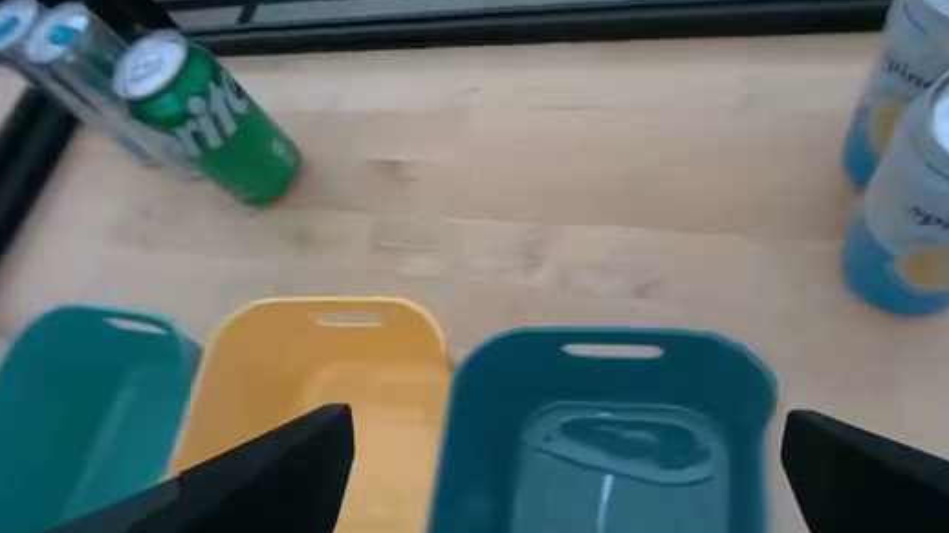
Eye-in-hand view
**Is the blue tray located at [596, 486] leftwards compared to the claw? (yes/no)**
no

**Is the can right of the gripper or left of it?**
right

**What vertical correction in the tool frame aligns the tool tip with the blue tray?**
down by 13.8 centimetres

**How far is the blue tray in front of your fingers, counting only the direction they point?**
17.3 centimetres

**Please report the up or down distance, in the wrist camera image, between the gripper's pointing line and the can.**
up by 2.0 centimetres

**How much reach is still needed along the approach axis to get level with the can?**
13.9 centimetres

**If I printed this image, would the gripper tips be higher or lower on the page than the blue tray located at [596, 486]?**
higher

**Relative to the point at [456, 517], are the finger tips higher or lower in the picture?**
higher

